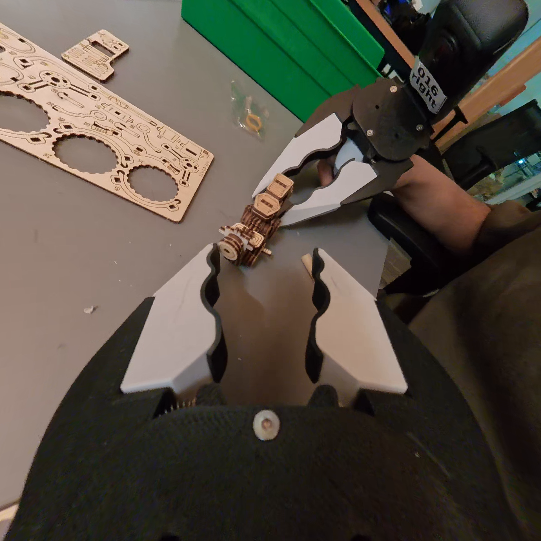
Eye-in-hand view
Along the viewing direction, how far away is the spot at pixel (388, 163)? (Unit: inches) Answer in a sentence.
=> The estimated depth of the spot at pixel (388, 163) from the camera is 7.9 in.
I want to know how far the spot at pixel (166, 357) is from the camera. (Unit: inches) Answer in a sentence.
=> Measured from the camera, the spot at pixel (166, 357) is 2.7 in away.
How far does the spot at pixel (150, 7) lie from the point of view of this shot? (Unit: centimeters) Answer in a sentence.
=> The camera is separated from the spot at pixel (150, 7) by 26.2 cm.
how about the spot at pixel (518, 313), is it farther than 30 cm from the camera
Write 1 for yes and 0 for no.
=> 0
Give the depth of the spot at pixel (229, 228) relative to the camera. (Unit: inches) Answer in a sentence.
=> The camera sees the spot at pixel (229, 228) at a depth of 5.9 in.
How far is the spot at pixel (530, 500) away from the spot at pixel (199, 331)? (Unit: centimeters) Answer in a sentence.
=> In the real scene, the spot at pixel (530, 500) and the spot at pixel (199, 331) are separated by 20.9 cm, point to point.
